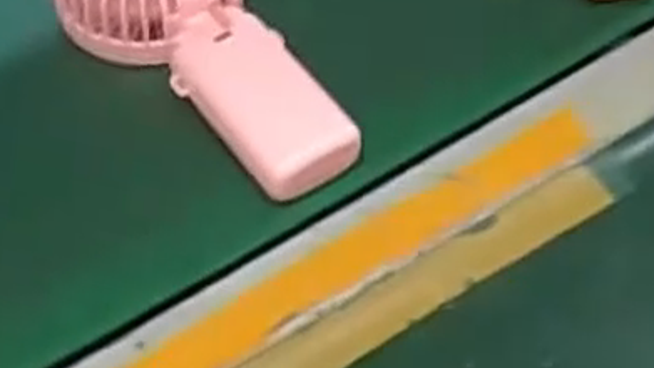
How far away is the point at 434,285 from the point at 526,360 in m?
0.04

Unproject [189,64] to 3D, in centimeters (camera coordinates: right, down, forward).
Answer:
(-5.9, -5.1, 49.6)

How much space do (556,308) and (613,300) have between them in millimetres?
23

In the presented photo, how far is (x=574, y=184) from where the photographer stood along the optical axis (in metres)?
0.48

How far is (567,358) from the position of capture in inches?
16.82

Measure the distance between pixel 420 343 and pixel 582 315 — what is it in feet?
0.21

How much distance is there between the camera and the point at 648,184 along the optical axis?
0.47m

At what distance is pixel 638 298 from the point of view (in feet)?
1.47

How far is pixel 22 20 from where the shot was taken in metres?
0.65

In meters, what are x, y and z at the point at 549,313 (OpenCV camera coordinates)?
(0.082, 0.048, 0.440)

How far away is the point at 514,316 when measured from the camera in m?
0.44

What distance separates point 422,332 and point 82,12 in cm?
21.2

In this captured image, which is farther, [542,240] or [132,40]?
[132,40]

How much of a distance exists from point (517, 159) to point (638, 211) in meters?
0.05

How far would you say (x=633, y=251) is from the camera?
46.0 cm

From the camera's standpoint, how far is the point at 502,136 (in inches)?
19.60

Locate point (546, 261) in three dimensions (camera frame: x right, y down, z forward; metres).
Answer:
(0.084, 0.030, 0.455)

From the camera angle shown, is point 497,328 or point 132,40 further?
point 132,40

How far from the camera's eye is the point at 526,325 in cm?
43.6

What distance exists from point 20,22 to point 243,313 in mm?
294
